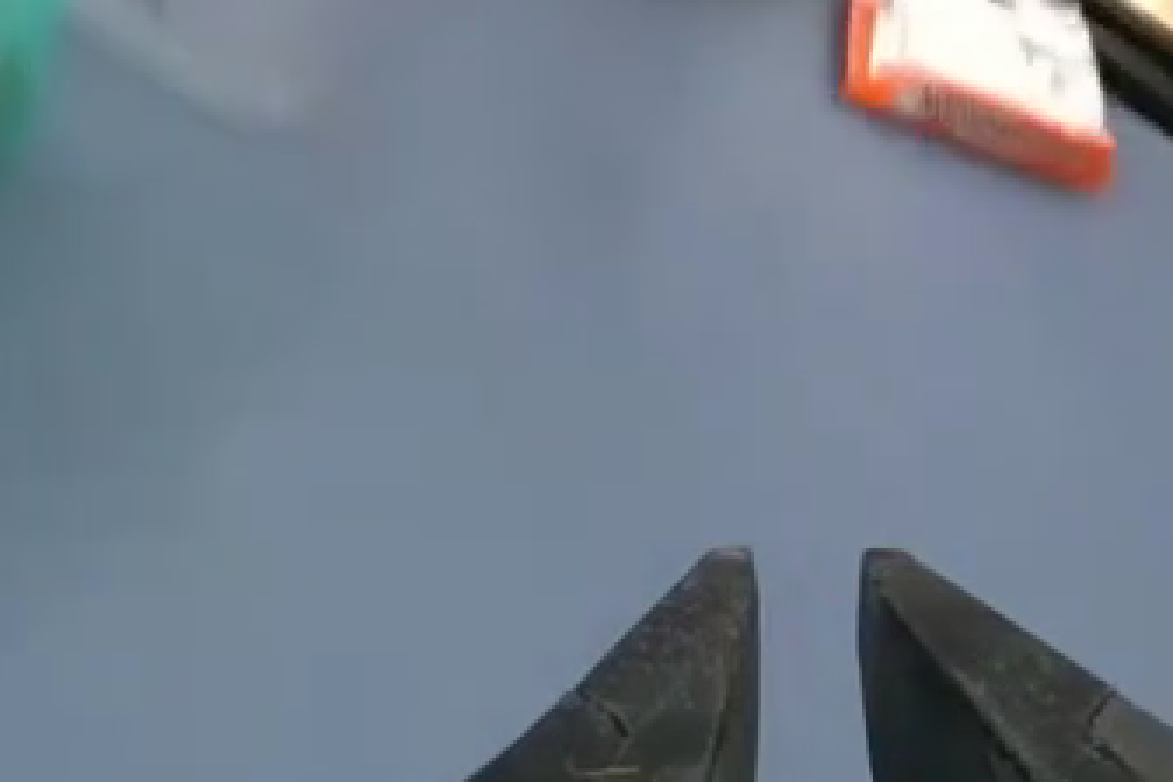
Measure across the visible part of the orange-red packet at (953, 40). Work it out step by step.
Physical size ≈ 12.6 cm
Opposite edges: (854, 1), (1104, 99)
Apparent size = √((1104 - 854)² + (99 - 1)²) = 269 px
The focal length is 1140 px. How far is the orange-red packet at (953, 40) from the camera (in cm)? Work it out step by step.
Depth = focal length · physical size / apparent size = 1140 · 12.6 / 269 = 53.4 cm
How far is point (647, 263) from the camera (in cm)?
38.1
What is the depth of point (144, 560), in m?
0.259
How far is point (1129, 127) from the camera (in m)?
0.590
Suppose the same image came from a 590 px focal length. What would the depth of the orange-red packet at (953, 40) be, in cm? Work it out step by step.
Depth = focal length · physical size / apparent size = 590 · 12.6 / 269 = 27.6 cm
